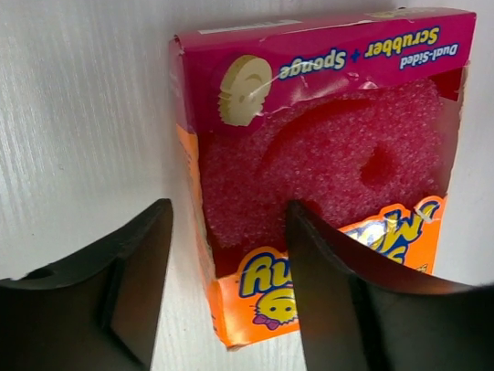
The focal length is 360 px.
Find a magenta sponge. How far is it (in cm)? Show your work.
Location: (357, 153)
Opposite edges: (203, 199), (437, 130)
Size in the image = sqrt((437 - 203)^2 + (199 - 130)^2) = 244 px
Physical size ≈ 9.3 cm
Distance = focal length * physical size / size in the image = 360 * 9.3 / 244 = 13.7 cm
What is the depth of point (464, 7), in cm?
16.4
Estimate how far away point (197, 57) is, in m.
0.105
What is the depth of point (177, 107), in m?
0.130
